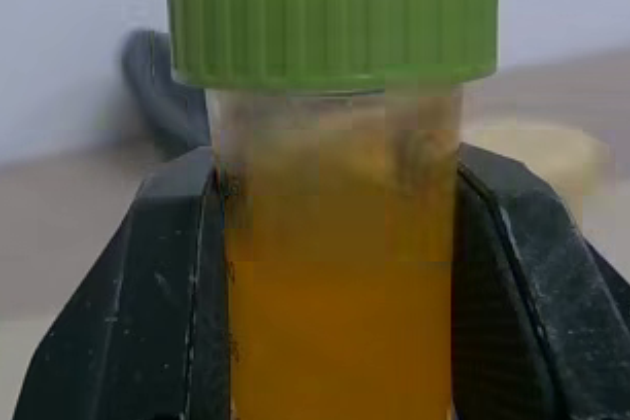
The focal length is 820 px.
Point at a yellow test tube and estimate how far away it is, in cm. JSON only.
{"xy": [332, 60], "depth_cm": 7.0}
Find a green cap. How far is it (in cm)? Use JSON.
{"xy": [379, 19], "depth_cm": 6.9}
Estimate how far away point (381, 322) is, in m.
0.078
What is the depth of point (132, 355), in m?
0.062
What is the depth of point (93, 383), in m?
0.061
